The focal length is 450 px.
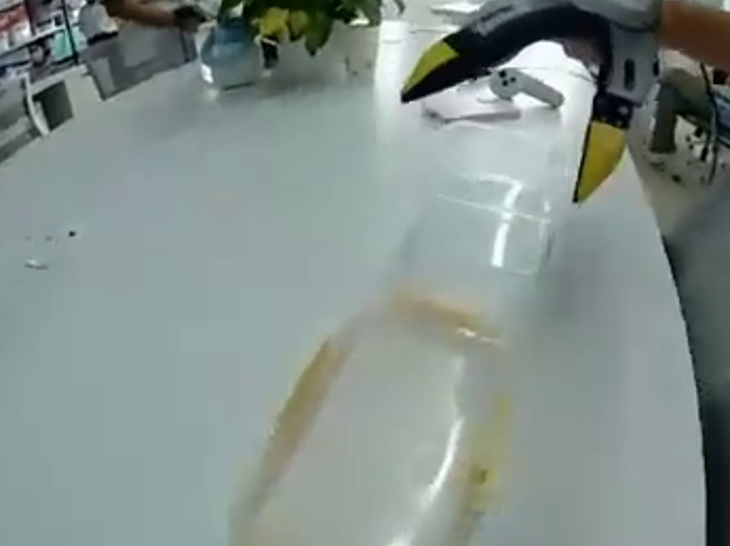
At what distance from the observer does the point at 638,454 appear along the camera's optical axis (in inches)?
7.99

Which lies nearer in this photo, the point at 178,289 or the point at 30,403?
the point at 30,403

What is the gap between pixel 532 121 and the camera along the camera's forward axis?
63.4 centimetres

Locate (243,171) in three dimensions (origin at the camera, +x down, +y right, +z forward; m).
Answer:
(-0.118, -0.134, 0.482)

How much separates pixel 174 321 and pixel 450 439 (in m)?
0.203

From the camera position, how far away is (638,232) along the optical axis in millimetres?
388

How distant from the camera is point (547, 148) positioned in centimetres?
54.1

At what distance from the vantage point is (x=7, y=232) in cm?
45.2

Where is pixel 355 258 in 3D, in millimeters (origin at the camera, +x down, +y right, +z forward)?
(-11, -7, 340)

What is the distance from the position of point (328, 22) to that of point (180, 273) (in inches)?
23.03

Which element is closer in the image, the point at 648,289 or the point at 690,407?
the point at 690,407

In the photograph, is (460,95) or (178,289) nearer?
(178,289)

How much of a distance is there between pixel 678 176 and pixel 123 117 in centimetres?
297.9

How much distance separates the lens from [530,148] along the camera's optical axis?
0.534 meters

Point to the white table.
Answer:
[20,397]

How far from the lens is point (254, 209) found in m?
0.410

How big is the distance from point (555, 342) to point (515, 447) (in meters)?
0.089

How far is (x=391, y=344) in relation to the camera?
0.270m

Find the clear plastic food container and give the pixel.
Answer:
(385, 483)
